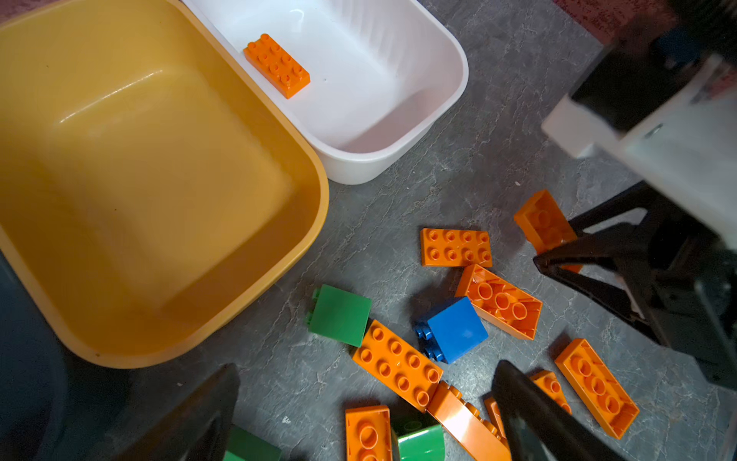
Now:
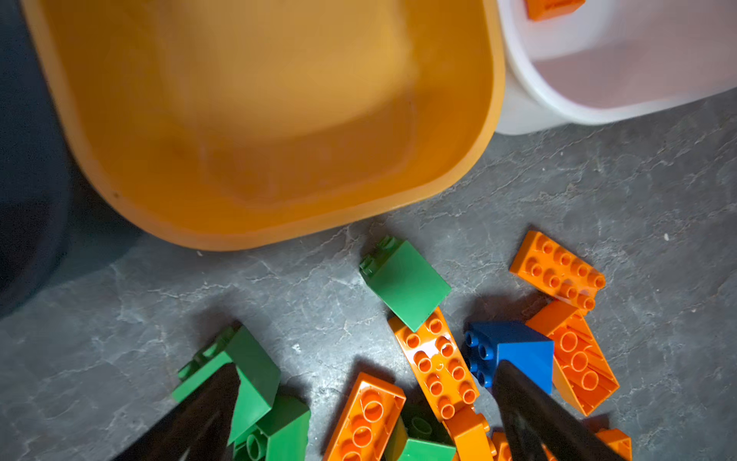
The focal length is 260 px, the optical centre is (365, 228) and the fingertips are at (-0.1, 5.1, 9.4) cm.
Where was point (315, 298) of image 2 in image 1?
[284, 369]
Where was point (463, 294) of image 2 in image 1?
[398, 301]
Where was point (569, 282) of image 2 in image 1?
[465, 250]
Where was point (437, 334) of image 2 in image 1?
[384, 340]
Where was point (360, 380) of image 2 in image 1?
[348, 417]
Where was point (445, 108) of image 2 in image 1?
[310, 191]
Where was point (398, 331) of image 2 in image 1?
[354, 355]
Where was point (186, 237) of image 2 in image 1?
[150, 359]
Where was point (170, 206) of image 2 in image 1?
[138, 347]
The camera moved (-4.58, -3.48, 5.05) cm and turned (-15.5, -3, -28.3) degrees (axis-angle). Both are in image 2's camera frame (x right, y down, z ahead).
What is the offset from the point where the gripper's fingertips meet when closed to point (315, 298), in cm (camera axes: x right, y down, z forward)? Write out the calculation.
In image 1: (284, 369)
Lens distortion: small, but non-square pixels can throw off triangulation
Depth by eye ~ 16.7 cm
Right of the camera ~ -3.3 cm
Down from the camera ~ 4.2 cm
From the fingertips = (right, down, depth) - fingertips = (-3.3, 4.2, 16.7) - (-0.1, 5.1, 9.4) = (-3.2, -0.9, 7.3) cm
Between the fingers? no
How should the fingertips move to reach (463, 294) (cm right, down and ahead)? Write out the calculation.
In image 1: (398, 301)
Lens distortion: small
Corrected for the turn = (398, 301) rotated by (15.5, 3, 28.3) degrees = (389, 241)
Shift in x = 389 - 463 = -74 px
Pixels from centre = 389 - 365 = 24 px
Depth = (focal length * move right - pixels from centre * move ahead) / shift = (260 * (-4.58) - 24 * 5.05) / (-74) = (-1190.8 - 121.2) / (-74) = -1312 / (-74) = 17.7 cm
Right of the camera ~ 6.7 cm
Down from the camera ~ 4.2 cm
From the fingertips = (right, down, depth) - fingertips = (6.7, 4.2, 17.7) - (-0.1, 5.1, 9.4) = (6.8, -0.9, 8.3) cm
Between the fingers? no
